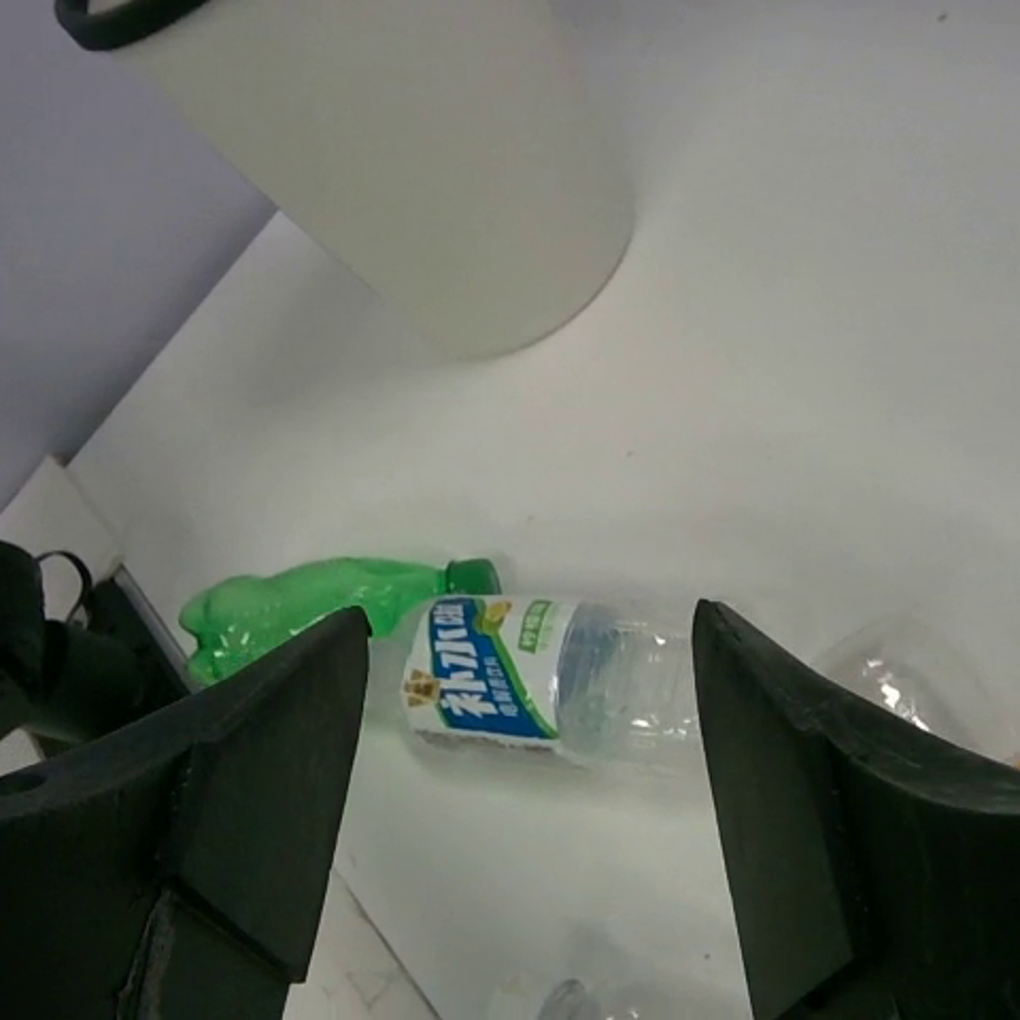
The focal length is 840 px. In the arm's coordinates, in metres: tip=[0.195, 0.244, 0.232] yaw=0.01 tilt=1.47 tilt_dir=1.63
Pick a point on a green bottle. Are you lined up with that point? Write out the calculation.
Green bottle: at (241, 617)
Going straight down, the gripper lands at: (808, 847)
Gap right in the picture ≈ -0.243 m
Gap up in the picture ≈ 0.122 m
Picture right, in the arm's axes = (cos(yaw), sin(yaw)) = (cos(0.01), sin(0.01)) = (1.000, 0.010)
Picture up, in the arm's axes = (-sin(yaw), cos(yaw)) = (-0.010, 1.000)
Move = gap right · picture right + gap up · picture up = -0.243 · (1.000, 0.010) + 0.122 · (-0.010, 1.000) = (-0.244, 0.120) m
New position = tip + move = (0.195, 0.244) + (-0.244, 0.120) = (-0.049, 0.364) m
Distance to move = √((-0.244)² + 0.120²) = 0.272 m
Lined up (within 0.02 m)? 0.272 ≥ 0.02, so no
